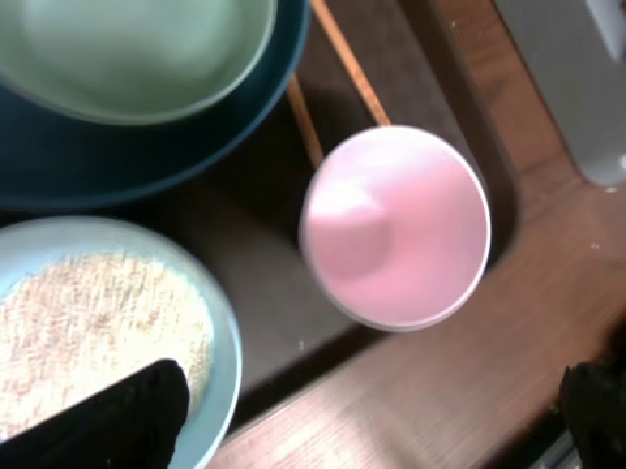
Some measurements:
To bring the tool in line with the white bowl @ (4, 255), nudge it left.
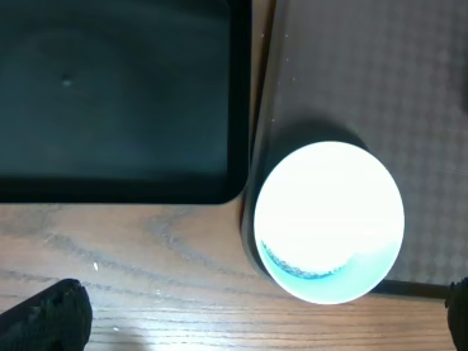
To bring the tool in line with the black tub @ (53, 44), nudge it left.
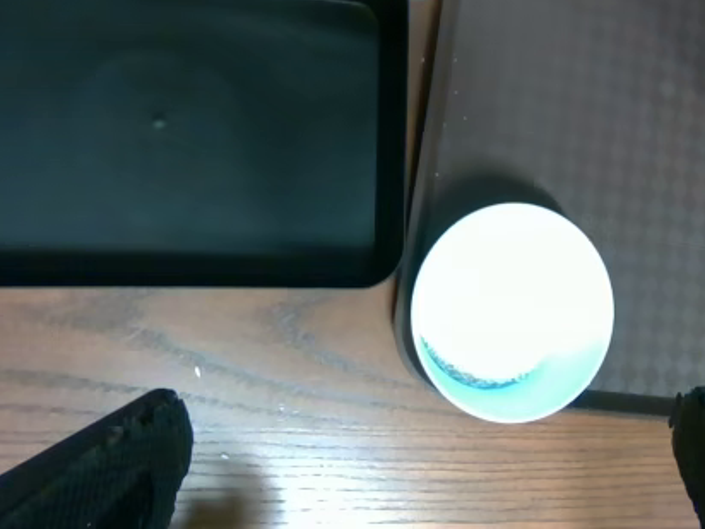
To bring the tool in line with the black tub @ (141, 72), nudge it left.
